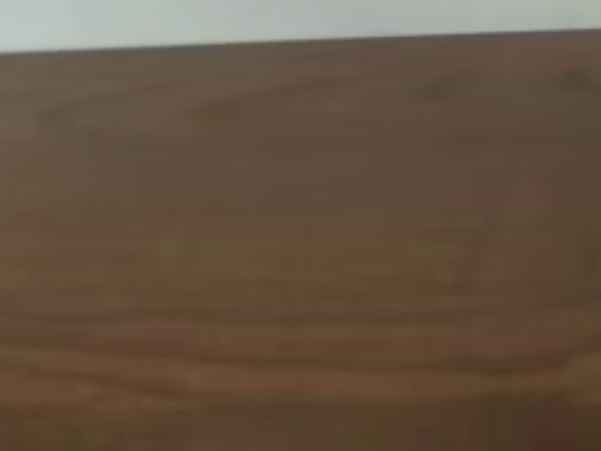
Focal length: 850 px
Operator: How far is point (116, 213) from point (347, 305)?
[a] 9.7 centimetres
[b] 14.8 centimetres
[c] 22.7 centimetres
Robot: b
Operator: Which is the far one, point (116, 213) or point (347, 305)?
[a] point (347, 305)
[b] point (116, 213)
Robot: b
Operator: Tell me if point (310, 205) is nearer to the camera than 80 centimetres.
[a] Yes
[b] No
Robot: a
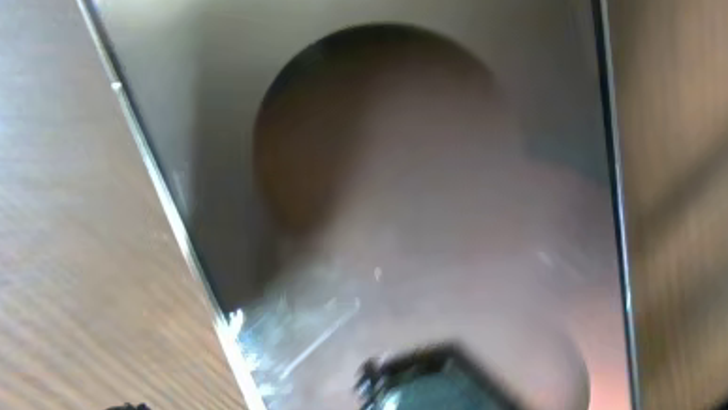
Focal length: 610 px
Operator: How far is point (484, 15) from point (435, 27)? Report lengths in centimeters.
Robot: 1.6 centimetres
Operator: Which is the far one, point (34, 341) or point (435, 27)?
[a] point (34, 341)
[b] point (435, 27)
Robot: a
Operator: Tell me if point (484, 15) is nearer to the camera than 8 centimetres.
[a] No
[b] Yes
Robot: a
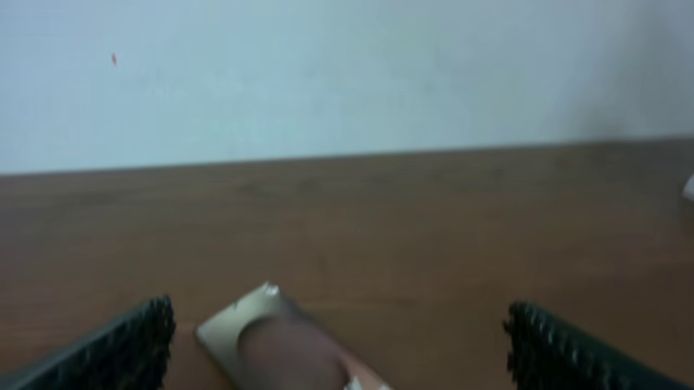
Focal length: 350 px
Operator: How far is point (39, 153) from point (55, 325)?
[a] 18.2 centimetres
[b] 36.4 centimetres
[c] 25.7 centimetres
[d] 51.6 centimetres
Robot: b
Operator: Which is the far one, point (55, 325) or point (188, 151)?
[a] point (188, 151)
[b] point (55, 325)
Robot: a
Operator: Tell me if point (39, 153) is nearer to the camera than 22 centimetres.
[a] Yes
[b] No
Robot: b
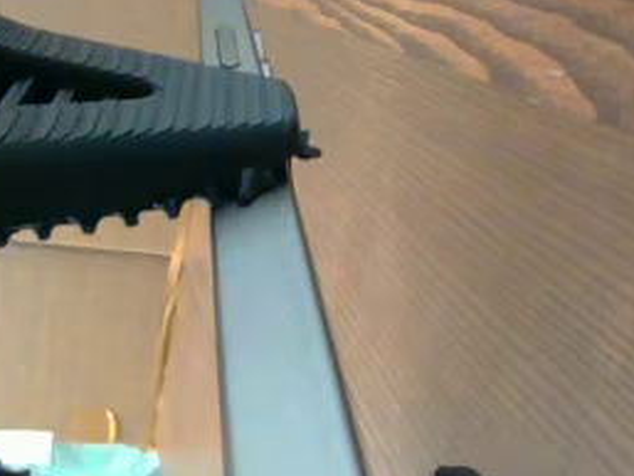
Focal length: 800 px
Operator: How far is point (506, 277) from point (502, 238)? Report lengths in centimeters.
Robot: 1.4 centimetres
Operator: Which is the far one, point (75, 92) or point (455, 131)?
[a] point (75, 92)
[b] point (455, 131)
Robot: b
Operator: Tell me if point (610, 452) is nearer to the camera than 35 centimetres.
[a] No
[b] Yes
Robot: b
